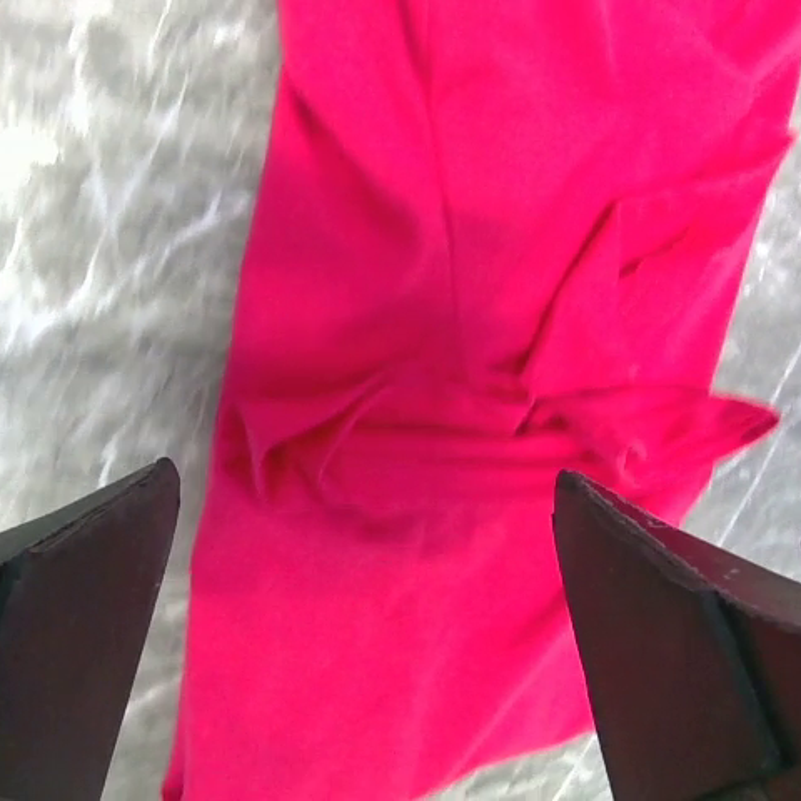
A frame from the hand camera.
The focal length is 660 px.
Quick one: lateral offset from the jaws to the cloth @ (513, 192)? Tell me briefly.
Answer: Around 4.6 cm to the right.
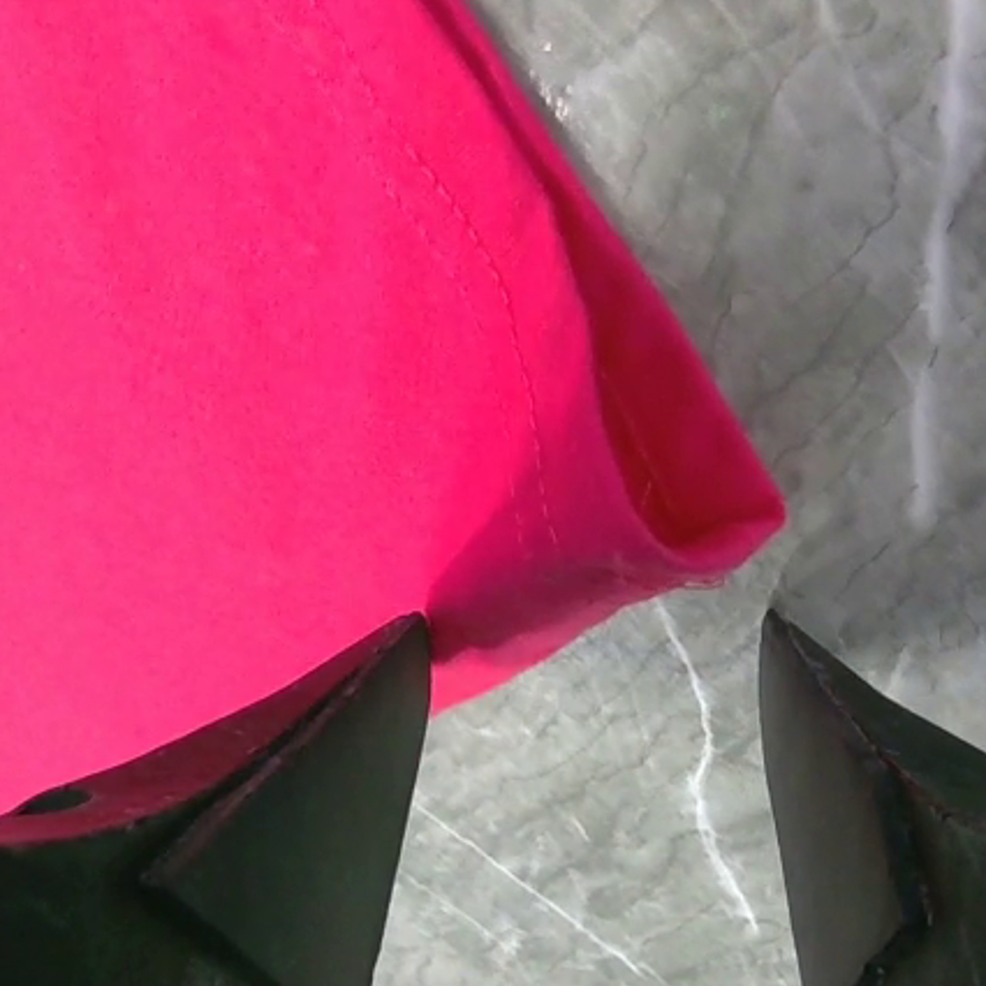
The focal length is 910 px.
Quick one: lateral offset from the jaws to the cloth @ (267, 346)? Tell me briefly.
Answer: Around 5.1 cm to the left.
